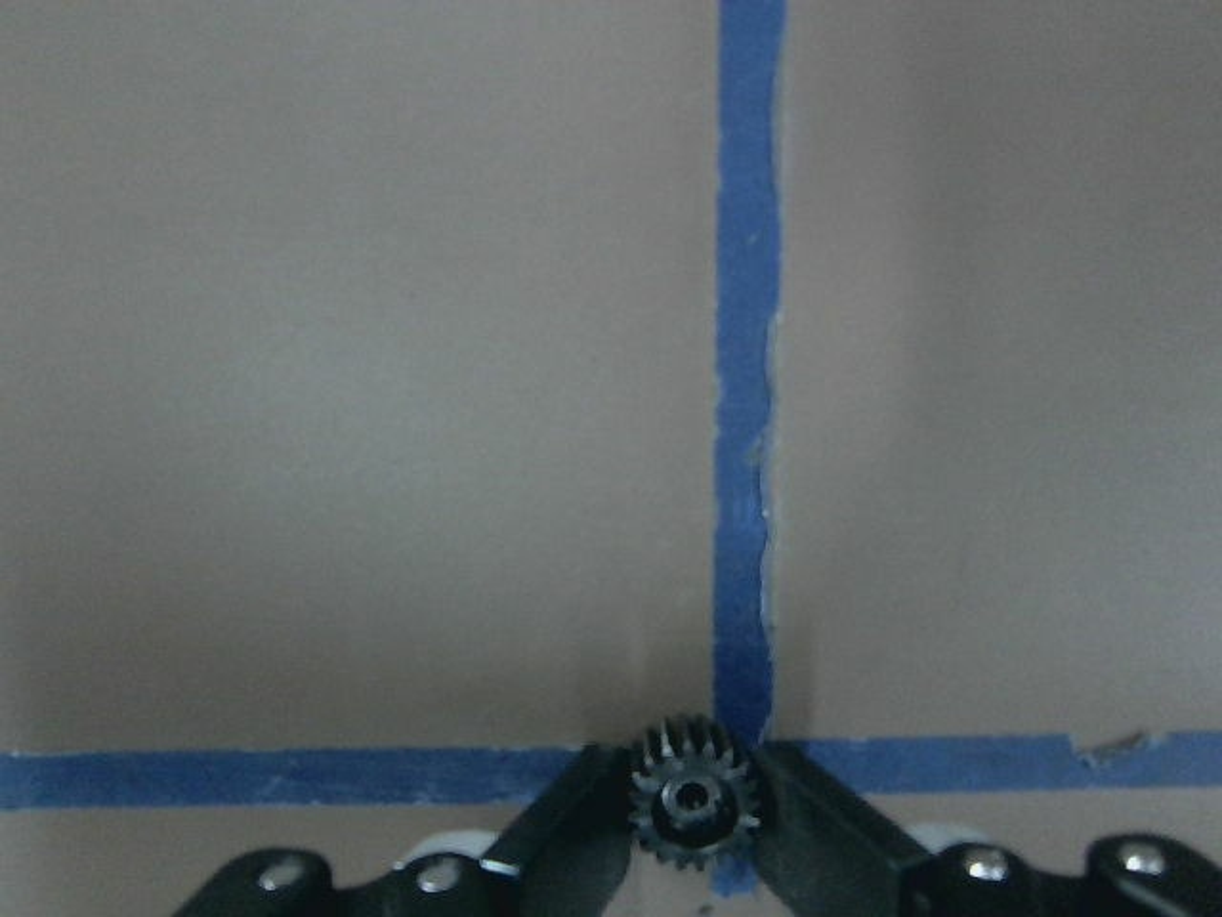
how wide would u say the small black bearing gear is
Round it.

2 cm

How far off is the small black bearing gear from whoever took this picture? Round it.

14 cm

